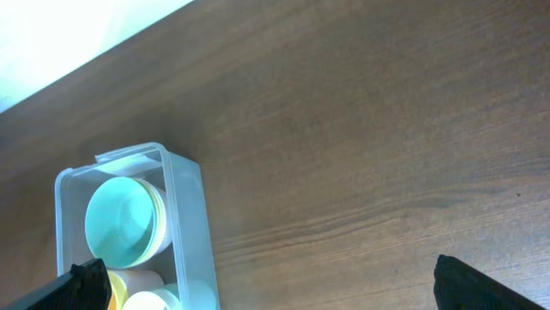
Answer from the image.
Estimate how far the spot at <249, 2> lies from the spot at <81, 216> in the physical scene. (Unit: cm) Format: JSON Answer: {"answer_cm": 40.3}
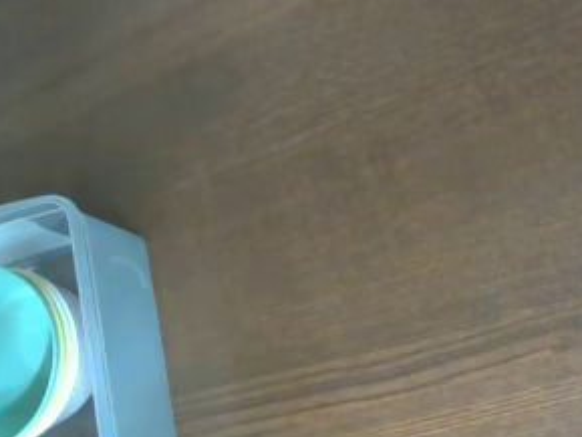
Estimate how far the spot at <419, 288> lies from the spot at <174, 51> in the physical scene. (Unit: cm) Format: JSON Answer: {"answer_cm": 25.7}
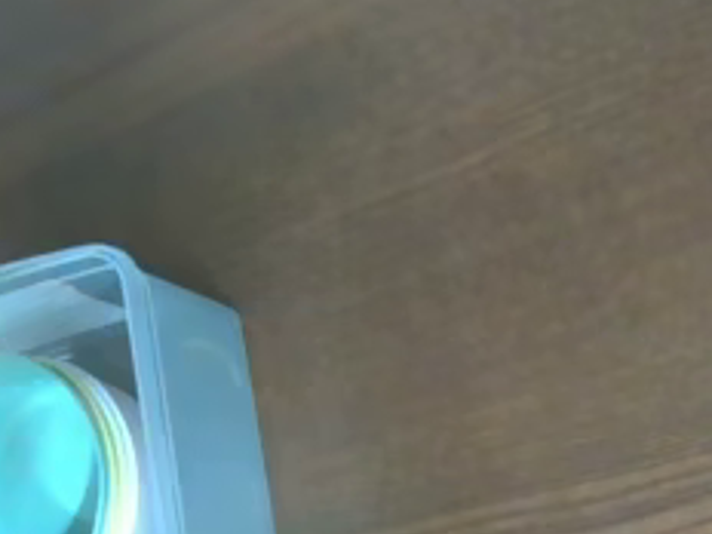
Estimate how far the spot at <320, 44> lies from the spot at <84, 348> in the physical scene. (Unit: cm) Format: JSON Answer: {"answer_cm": 18.7}
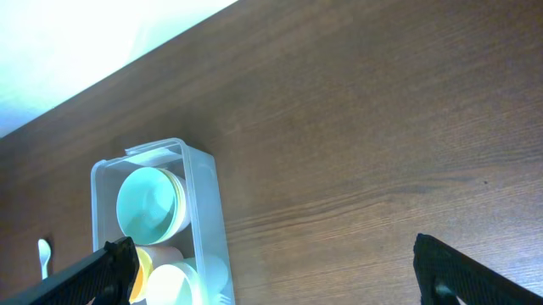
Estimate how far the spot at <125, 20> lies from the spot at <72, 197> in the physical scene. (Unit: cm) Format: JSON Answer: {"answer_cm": 38.9}
